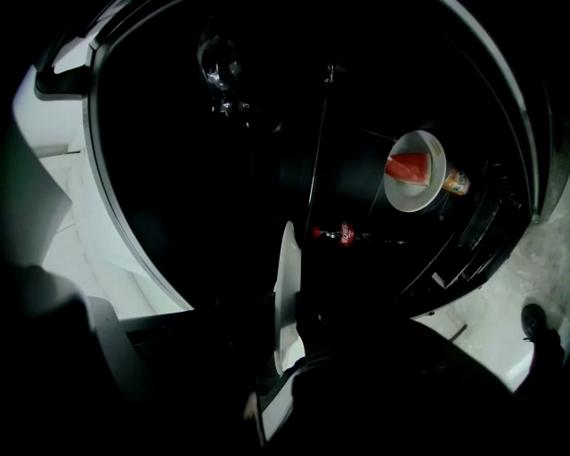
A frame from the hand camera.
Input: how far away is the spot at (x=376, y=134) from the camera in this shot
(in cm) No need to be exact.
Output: Approx. 24cm.
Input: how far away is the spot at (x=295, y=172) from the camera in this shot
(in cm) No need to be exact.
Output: Approx. 30cm.
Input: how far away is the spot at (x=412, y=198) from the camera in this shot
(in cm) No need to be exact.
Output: Approx. 19cm.
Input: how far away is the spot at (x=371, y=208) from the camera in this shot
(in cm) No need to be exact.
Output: Approx. 32cm.
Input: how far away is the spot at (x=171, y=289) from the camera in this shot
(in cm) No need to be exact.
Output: Approx. 11cm.
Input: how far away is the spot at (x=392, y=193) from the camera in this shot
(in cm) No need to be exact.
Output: Approx. 23cm.
